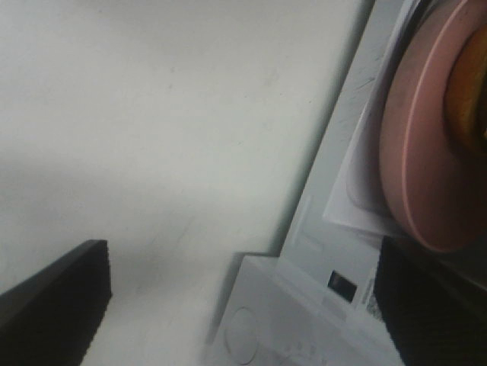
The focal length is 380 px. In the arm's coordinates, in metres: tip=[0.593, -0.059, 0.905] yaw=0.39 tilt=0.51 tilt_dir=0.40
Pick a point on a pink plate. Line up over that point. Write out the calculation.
Pink plate: pixel (435, 186)
Spot straight below the gripper: (124, 146)
Gap right in the picture ~ 0.234 m
Gap up in the picture ~ -0.052 m
Picture right, in the arm's axes = (cos(yaw), sin(yaw)) = (cos(0.39), sin(0.39)) = (0.925, 0.380)
Picture up, in the arm's axes = (-sin(yaw), cos(yaw)) = (-0.380, 0.925)
Move = gap right * picture right + gap up * picture up = 0.234 * (0.925, 0.380) + (-0.052) * (-0.380, 0.925) = (0.236, 0.041) m
New position = tip + move = (0.593, -0.059) + (0.236, 0.041) = (0.829, -0.018) m
Length of the move = sqrt(0.236**2 + 0.041**2) = 0.240 m
Already lined up (within 0.02 m)? 0.240 >= 0.02, so no
